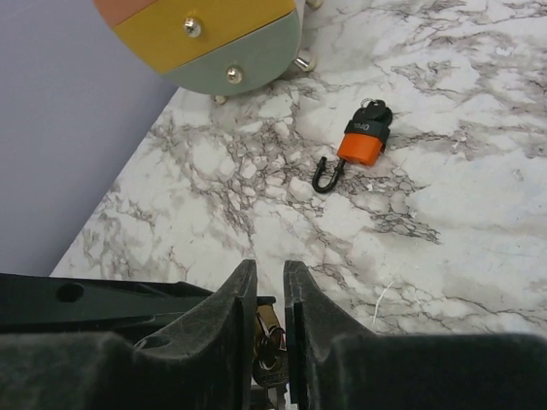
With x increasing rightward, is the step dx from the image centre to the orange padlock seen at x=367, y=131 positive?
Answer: yes
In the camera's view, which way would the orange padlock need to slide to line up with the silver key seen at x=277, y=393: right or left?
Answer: left
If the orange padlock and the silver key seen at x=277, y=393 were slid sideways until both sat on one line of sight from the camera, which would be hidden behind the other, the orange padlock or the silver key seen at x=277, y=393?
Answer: the orange padlock
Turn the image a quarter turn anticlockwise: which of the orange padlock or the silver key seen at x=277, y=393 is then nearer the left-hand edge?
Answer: the orange padlock
